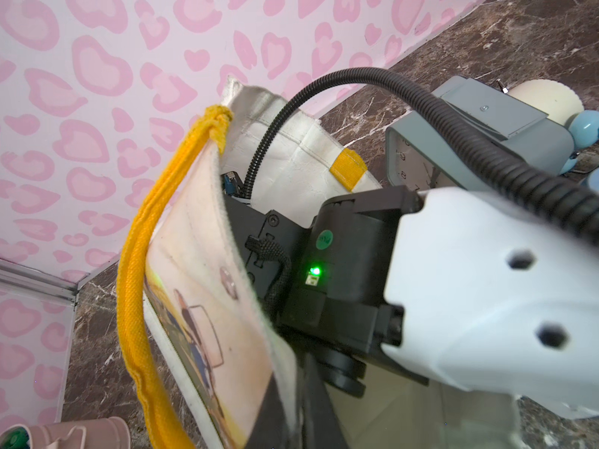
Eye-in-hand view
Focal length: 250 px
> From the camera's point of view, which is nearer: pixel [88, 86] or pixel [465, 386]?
Pixel [465, 386].
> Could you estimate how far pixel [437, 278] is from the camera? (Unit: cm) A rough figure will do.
8 centimetres.
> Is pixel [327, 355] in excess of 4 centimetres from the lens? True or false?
True.
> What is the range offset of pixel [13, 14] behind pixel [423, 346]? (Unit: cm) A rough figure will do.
22 centimetres.
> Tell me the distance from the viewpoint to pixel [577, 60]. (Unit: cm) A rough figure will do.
35 centimetres.
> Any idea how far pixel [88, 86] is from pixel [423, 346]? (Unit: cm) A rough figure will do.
50 centimetres.
